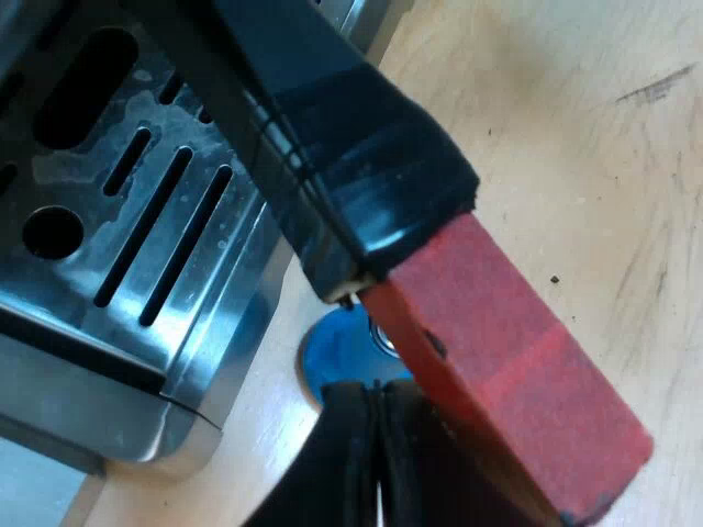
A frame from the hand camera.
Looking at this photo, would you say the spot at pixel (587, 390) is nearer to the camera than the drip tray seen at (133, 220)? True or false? true
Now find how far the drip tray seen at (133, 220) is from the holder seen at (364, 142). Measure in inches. They're about 6.0in apart.
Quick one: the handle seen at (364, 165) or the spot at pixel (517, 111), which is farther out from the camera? The spot at pixel (517, 111) is more distant.
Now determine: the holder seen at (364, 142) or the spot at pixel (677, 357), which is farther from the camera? The spot at pixel (677, 357) is deeper.
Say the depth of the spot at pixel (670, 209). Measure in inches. I'd say 14.3in.
